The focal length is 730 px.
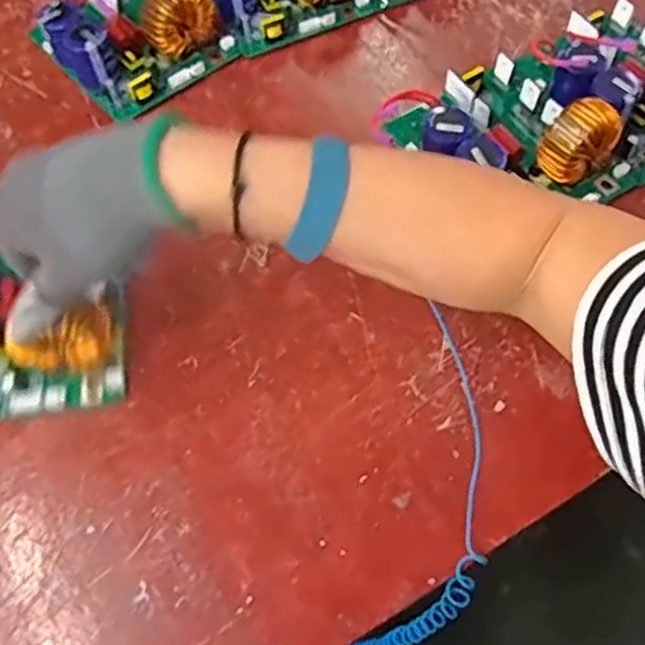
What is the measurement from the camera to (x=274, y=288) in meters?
0.494

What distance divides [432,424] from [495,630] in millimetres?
769

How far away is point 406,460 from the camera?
0.433 m

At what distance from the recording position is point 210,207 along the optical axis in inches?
13.16

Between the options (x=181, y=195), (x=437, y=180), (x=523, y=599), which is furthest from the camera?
(x=523, y=599)

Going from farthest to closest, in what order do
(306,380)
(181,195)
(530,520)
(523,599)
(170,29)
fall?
1. (523,599)
2. (170,29)
3. (306,380)
4. (530,520)
5. (181,195)

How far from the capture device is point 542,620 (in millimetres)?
1088

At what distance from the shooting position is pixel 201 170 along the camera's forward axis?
33.1 cm

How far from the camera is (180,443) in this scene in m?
0.445

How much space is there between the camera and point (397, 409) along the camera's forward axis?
1.473 feet

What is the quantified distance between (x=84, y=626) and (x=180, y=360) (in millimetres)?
160

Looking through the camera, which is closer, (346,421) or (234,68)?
(346,421)

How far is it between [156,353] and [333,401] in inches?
4.69

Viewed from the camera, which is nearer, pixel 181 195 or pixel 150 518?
pixel 181 195

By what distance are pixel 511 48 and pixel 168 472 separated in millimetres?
431

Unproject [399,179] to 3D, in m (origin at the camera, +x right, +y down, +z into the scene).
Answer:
(0.039, -0.073, 0.368)

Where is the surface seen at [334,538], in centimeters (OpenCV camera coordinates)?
(0.7, 12.0, 41.2)

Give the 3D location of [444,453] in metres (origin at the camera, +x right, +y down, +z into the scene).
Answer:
(0.072, 0.077, 0.433)

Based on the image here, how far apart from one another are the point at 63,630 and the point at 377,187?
0.286 m

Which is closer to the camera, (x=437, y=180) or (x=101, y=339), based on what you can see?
(x=437, y=180)

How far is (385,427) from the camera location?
44.3cm

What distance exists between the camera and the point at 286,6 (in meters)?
0.607

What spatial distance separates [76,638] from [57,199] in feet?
0.759
